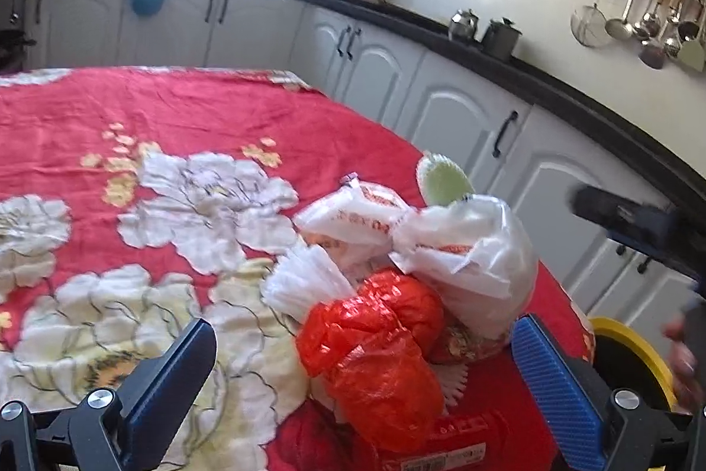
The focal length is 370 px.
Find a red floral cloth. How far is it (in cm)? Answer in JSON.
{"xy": [111, 271], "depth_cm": 19.7}
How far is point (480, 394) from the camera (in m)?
0.226
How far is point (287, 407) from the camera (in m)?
0.179
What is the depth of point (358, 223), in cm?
23.7
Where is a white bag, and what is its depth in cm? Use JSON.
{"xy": [470, 249], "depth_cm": 18.3}
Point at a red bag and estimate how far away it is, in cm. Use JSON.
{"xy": [417, 306], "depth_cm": 18.4}
